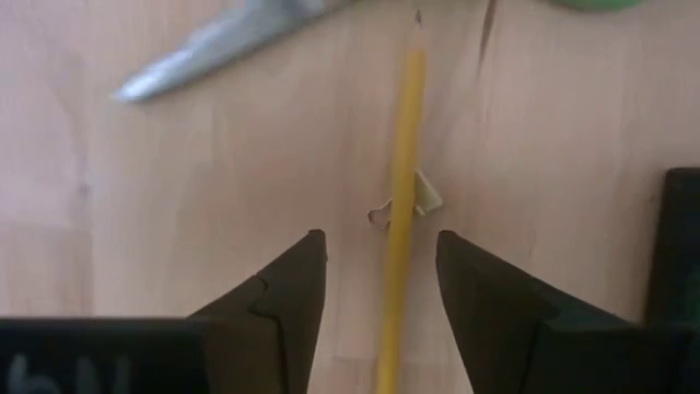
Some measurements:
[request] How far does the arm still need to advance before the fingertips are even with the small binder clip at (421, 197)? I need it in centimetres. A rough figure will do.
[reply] 2 centimetres
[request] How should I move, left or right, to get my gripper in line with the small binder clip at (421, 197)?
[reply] right
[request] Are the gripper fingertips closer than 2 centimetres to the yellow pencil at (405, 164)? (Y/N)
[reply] N
